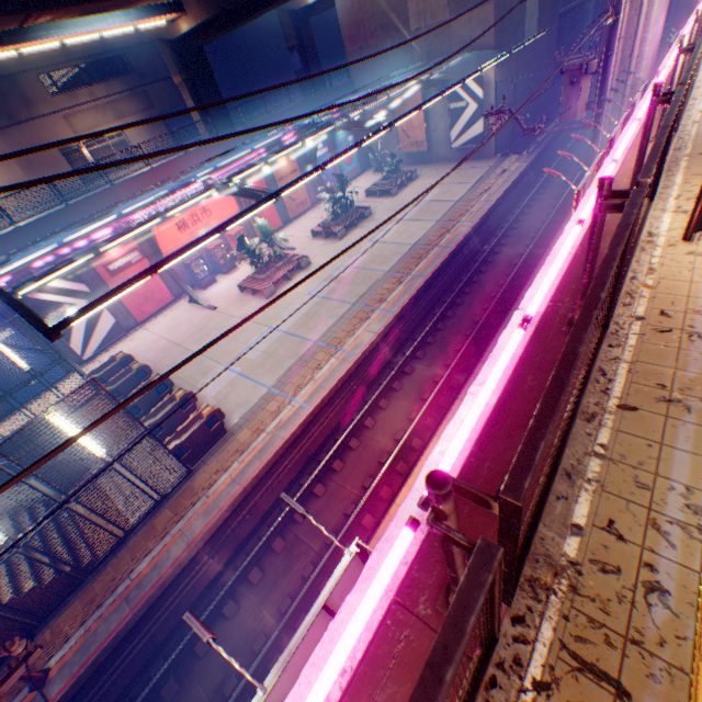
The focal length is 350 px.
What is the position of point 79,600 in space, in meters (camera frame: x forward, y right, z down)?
(9.92, -7.67, 7.05)

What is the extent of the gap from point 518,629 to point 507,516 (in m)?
2.12

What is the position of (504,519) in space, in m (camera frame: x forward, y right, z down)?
(1.21, 0.53, 0.58)

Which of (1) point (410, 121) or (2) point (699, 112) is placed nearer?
(2) point (699, 112)

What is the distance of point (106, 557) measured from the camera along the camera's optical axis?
34.7ft

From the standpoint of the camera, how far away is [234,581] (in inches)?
402

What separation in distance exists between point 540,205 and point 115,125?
1570 inches

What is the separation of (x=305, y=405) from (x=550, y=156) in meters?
29.0

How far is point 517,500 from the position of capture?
3.56 feet

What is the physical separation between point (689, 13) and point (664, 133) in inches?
1758

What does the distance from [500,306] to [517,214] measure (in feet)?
31.5

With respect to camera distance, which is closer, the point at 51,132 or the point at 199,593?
the point at 199,593

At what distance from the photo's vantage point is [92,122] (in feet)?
111

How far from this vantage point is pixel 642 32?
13258 mm

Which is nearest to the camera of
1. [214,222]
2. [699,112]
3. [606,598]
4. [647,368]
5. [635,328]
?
[606,598]

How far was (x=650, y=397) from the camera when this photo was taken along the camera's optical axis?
360 cm

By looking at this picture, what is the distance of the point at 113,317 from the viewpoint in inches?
805

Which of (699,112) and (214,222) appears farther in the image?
(214,222)

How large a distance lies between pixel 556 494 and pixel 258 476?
33.7 ft

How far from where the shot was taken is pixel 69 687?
8445 millimetres

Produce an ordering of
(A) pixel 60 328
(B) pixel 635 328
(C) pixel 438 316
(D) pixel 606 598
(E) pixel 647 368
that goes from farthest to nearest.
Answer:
(C) pixel 438 316, (A) pixel 60 328, (B) pixel 635 328, (E) pixel 647 368, (D) pixel 606 598

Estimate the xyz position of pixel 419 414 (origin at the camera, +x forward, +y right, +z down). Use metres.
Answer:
(12.68, 2.48, 2.28)

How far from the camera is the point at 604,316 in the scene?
293cm
